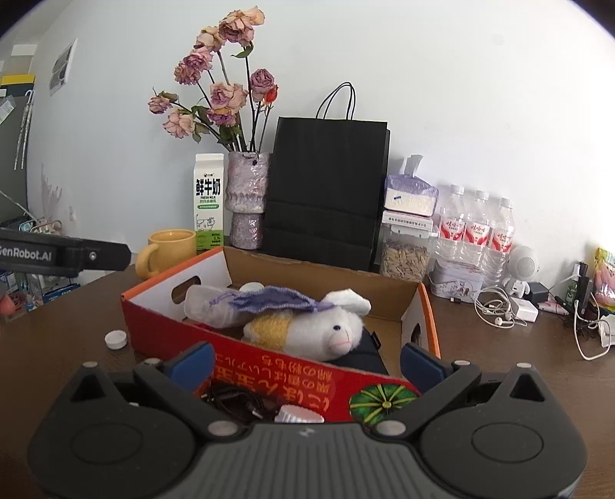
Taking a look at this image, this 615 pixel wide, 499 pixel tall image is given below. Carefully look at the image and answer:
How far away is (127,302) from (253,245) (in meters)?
0.45

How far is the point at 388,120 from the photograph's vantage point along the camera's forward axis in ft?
1.89

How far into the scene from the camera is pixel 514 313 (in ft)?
1.50

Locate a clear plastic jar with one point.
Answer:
[209, 303]

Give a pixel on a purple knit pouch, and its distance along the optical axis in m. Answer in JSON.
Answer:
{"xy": [277, 299], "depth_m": 0.285}

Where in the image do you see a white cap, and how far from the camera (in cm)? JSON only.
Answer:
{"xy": [115, 339], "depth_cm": 28.8}

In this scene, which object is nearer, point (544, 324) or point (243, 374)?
point (243, 374)

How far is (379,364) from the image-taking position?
10.94 inches

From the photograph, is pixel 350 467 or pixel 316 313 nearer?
pixel 350 467

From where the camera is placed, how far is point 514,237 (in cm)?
54.9

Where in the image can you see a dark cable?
(238, 402)

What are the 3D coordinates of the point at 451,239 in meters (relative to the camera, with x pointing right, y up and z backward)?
(0.311, 0.081, -0.566)

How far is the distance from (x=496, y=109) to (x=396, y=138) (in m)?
0.27

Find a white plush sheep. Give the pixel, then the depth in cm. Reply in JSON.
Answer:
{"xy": [327, 329], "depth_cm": 26.5}

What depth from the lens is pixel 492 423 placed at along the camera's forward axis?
50 millimetres

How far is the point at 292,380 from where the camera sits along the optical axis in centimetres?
22.6

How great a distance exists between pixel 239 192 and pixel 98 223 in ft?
3.17

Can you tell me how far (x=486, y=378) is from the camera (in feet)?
0.25

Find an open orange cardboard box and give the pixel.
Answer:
(161,307)

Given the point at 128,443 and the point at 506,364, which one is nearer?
the point at 128,443

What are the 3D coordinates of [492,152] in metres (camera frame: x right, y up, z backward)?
(0.421, 0.286, -0.511)

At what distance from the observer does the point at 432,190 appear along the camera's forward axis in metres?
0.48

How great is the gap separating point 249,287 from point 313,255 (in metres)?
0.23
